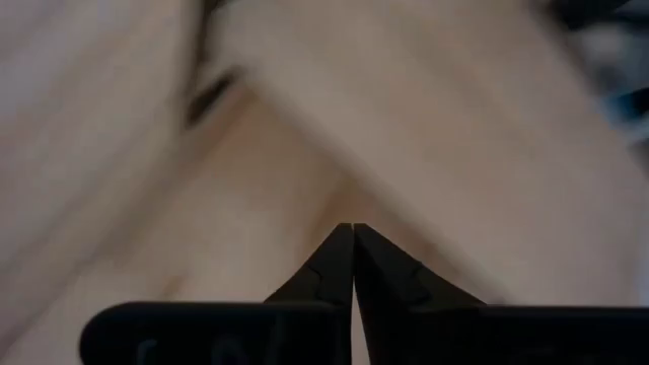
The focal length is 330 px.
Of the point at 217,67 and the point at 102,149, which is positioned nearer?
the point at 102,149

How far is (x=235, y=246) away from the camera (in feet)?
0.916

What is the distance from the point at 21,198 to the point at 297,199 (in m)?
0.200

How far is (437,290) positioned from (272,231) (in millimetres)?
242

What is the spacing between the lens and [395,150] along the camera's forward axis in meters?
0.368

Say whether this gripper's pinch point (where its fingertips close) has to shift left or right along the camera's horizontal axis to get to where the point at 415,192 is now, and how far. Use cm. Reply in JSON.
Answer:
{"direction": "right", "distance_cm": 9.0}

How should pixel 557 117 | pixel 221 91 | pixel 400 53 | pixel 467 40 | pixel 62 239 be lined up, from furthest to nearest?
pixel 557 117, pixel 467 40, pixel 400 53, pixel 221 91, pixel 62 239

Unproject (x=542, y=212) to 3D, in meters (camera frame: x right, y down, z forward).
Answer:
(0.314, 0.039, 0.476)

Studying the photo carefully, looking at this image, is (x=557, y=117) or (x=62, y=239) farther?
(x=557, y=117)

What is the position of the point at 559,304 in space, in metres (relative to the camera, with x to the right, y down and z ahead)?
(0.334, 0.171, 0.467)

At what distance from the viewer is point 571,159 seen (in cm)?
52.3

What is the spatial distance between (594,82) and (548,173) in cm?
19.3

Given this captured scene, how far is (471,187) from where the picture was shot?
0.418m

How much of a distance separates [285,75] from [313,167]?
0.093m

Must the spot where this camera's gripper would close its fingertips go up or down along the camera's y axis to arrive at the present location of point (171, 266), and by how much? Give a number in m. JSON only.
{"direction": "down", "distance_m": 0.044}

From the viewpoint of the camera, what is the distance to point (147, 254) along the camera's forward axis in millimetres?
250

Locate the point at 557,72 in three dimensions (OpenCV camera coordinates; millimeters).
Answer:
(379, -187, 535)

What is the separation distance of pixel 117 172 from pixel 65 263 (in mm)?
71

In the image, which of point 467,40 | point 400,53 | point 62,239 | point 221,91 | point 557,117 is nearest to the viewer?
point 62,239

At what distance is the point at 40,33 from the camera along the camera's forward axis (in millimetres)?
235

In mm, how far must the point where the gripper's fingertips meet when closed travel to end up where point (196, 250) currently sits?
197

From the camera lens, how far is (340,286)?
0.212ft

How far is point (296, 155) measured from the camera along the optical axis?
0.313 m

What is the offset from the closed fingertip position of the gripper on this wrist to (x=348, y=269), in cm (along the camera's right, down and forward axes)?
(-0.5, -0.1, -3.7)

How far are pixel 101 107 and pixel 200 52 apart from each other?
0.091 m

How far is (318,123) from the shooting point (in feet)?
1.075
